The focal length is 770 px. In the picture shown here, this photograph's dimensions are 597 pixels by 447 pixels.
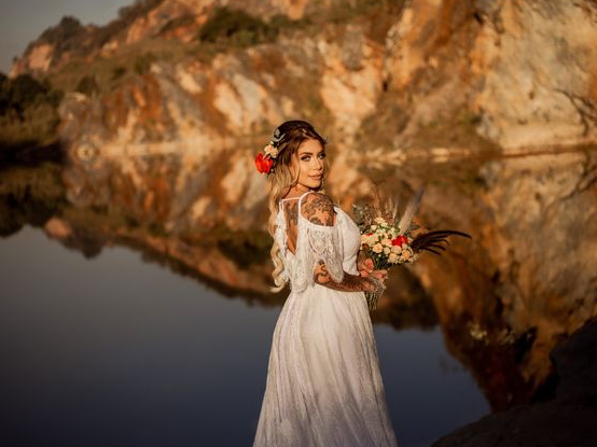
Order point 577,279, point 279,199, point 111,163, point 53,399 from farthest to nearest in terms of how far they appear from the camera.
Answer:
1. point 111,163
2. point 577,279
3. point 53,399
4. point 279,199

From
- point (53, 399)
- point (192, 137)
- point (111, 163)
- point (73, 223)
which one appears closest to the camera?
point (53, 399)

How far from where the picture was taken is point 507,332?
30.0 ft

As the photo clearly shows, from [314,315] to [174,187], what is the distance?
26.6m

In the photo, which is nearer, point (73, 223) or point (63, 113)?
point (73, 223)

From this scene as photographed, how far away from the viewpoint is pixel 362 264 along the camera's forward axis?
4847mm

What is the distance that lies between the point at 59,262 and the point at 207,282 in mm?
5322

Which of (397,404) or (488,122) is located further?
(488,122)

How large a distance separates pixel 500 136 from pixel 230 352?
98.5 feet

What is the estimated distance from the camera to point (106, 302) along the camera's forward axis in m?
14.0

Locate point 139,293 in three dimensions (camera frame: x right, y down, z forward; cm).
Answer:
(-295, 130, 1429)

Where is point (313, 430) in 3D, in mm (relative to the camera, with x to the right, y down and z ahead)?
(87, 1234, 4584)

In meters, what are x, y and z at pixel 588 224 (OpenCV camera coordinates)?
(5.52, 0.02, 14.49)

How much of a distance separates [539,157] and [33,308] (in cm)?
2264

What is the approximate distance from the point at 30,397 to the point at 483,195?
14132mm

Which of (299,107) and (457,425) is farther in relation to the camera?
(299,107)

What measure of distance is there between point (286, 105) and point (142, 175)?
1069 inches

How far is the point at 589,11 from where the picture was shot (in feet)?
111

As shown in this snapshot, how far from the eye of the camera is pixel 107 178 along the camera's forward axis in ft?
129

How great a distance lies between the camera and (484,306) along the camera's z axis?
10588 millimetres

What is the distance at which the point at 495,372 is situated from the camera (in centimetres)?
808

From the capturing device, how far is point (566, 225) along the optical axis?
14.9 m

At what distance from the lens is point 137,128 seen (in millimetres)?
69884
